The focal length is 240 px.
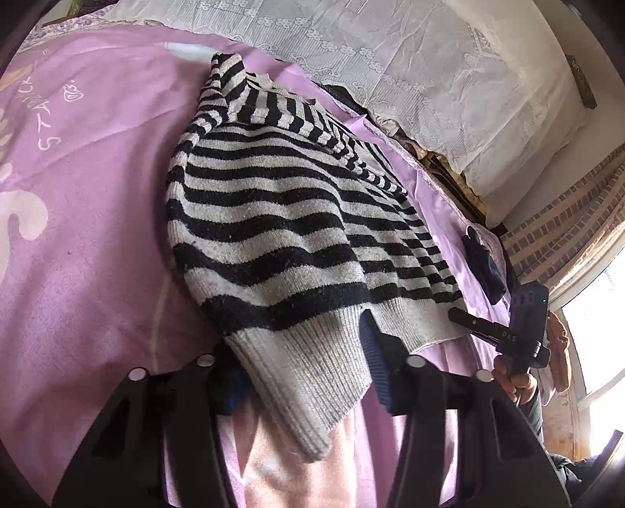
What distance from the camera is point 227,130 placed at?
0.632 feet

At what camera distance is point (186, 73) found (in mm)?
233

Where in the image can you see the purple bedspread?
(86,218)

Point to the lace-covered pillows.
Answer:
[409,70]

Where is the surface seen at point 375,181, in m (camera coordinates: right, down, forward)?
(0.105, -0.120, 0.365)

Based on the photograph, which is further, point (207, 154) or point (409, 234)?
point (409, 234)

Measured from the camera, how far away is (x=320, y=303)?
4.80 inches

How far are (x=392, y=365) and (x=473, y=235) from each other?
69.4 cm

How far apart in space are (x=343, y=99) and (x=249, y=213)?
0.768 metres

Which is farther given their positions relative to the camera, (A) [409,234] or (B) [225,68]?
(A) [409,234]

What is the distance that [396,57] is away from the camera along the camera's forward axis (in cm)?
55.3

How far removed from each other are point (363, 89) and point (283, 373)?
2.815 ft

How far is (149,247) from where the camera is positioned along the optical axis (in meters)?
0.103

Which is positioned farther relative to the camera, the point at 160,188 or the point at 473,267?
the point at 473,267

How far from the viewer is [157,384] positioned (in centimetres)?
6.1

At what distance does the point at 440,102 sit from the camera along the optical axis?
2.048ft

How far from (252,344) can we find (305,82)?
25.57 inches

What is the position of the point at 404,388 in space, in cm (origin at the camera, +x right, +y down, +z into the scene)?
(3.1, 4.4, 6.7)

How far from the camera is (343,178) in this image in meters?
0.251
